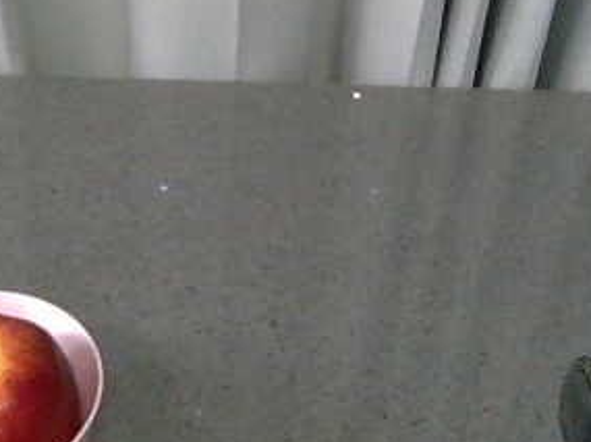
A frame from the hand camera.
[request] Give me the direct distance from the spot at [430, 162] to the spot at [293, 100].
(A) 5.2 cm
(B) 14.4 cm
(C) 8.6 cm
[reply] B
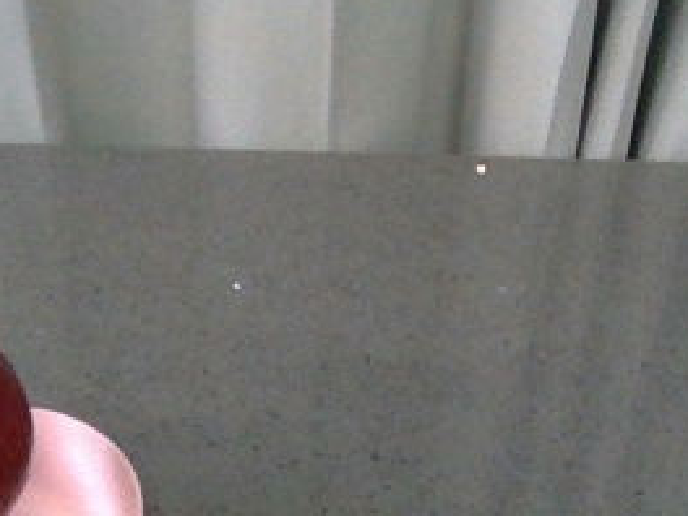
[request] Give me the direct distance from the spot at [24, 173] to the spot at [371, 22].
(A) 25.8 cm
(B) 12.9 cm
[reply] A
